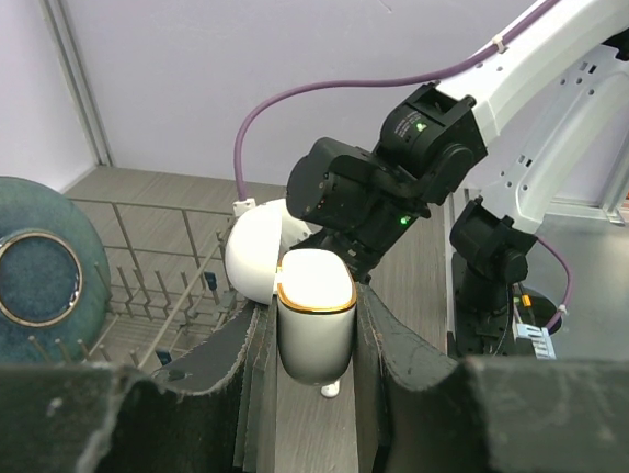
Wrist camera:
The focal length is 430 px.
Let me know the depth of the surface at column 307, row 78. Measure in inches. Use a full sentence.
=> The surface at column 307, row 78 sits 29.7in from the camera.
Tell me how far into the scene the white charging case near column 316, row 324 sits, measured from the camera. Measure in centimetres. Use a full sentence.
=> Looking through the camera, the white charging case near column 316, row 324 is about 11.2cm away.
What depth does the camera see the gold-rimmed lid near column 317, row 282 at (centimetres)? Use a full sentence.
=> From the viewpoint of this photo, the gold-rimmed lid near column 317, row 282 is 11.8cm away.
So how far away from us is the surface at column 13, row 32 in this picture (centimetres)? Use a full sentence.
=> Relative to the camera, the surface at column 13, row 32 sits at a depth of 71.4cm.
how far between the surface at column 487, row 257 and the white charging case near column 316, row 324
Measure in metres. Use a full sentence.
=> As the crow flies, the surface at column 487, row 257 to the white charging case near column 316, row 324 is 0.407m.
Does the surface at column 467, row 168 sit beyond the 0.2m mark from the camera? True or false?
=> True
